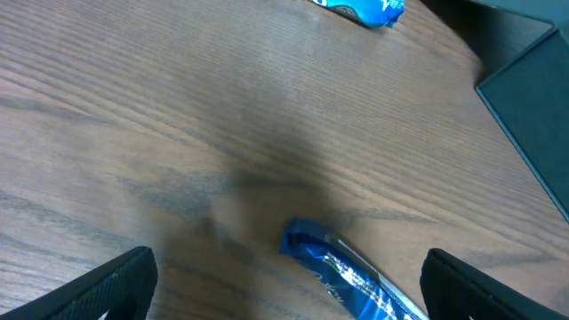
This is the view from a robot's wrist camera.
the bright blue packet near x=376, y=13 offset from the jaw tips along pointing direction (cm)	23.6
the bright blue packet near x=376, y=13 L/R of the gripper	right
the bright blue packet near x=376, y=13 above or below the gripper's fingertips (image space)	above
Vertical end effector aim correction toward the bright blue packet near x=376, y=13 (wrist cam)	up
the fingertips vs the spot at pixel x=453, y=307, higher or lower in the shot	higher
